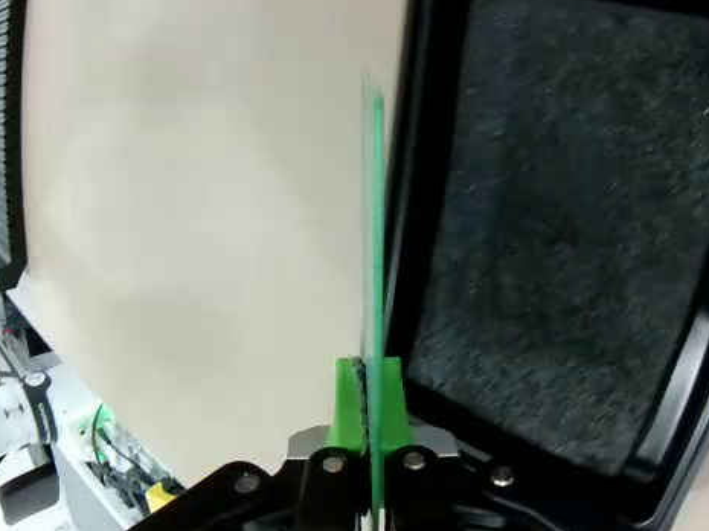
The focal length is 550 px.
* **depth at the surface at x=523, y=354:** 19.8 cm
* **the surface at x=281, y=217 camera depth:** 28.6 cm
* **estimated 3D distance, the surface at x=496, y=241 to the surface at x=679, y=159:** 7.3 cm
* **depth to the surface at x=273, y=84:** 27.0 cm
* **point-to-point distance the surface at x=86, y=426–the surface at x=281, y=217:** 76.2 cm
* **farther of the surface at x=679, y=159 and the surface at x=86, y=426:** the surface at x=86, y=426
